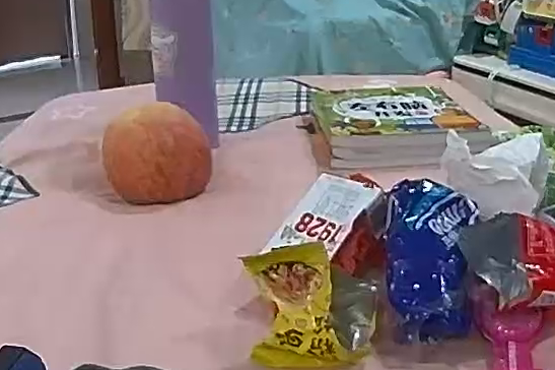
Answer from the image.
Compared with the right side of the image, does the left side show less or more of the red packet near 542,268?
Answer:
less
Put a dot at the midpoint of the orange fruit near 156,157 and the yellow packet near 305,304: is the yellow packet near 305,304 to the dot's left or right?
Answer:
right
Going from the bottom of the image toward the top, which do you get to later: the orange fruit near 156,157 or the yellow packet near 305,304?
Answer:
the orange fruit
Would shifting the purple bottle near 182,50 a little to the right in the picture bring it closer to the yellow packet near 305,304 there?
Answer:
yes
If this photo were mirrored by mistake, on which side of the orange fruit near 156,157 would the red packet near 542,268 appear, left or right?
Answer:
left
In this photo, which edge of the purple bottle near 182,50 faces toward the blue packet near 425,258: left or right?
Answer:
right
